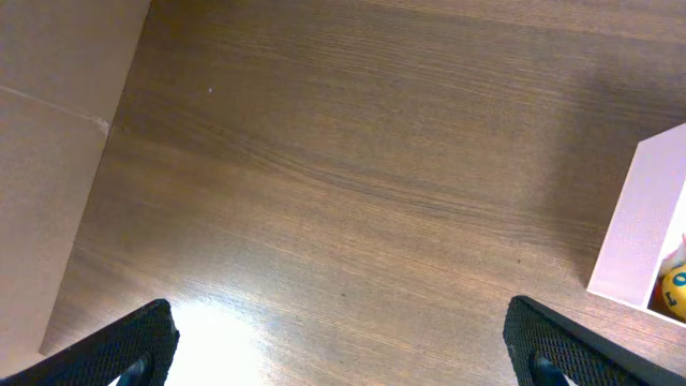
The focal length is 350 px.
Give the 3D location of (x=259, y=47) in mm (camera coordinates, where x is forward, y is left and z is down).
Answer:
(537, 130, -226)

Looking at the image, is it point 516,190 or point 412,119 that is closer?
point 516,190

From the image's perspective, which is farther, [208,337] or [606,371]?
[208,337]

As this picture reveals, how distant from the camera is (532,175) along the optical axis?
0.428 meters

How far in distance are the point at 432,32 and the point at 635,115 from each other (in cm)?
26.8

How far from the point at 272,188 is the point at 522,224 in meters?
0.334

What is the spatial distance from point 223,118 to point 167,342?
1.609 feet

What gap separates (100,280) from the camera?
1.801 ft

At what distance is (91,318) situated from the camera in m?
0.544

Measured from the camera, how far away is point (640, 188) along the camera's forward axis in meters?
0.367

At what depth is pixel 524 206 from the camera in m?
0.426

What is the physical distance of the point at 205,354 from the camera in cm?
49.5

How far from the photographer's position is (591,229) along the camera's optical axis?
407 millimetres

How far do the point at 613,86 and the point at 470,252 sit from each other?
26.7 centimetres

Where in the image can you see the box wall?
(640,229)

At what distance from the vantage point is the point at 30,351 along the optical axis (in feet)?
1.780

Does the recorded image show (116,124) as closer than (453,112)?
No

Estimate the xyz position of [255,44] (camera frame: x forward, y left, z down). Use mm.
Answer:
(539, 138, -232)
